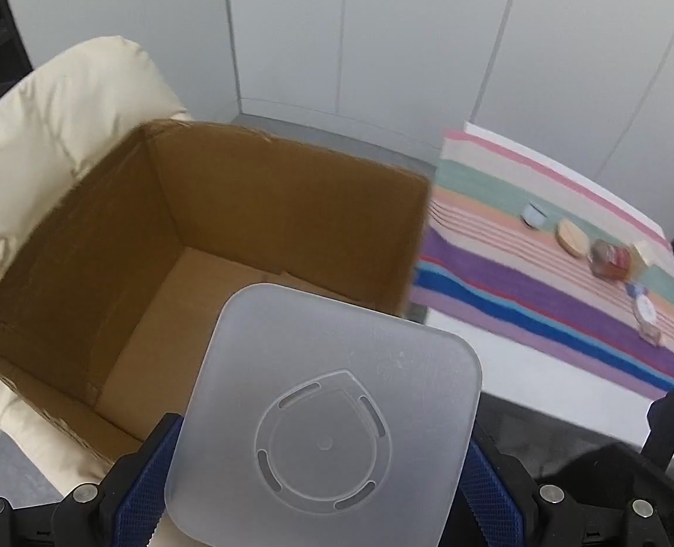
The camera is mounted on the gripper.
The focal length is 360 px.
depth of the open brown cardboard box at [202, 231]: 0.44 m
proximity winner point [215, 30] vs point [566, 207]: point [566, 207]
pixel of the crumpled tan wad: not in frame
